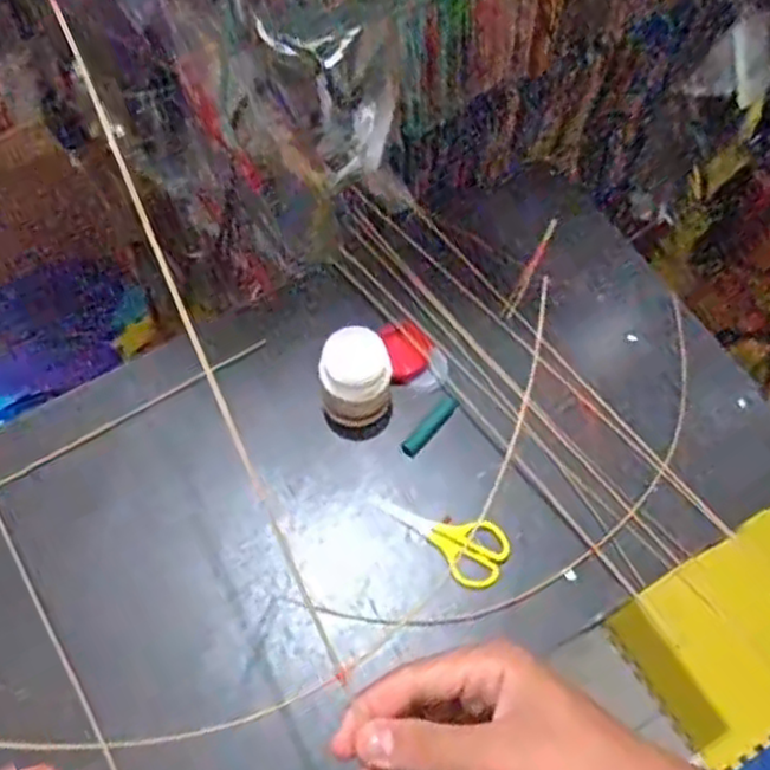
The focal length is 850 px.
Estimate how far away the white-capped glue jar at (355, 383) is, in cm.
69.9
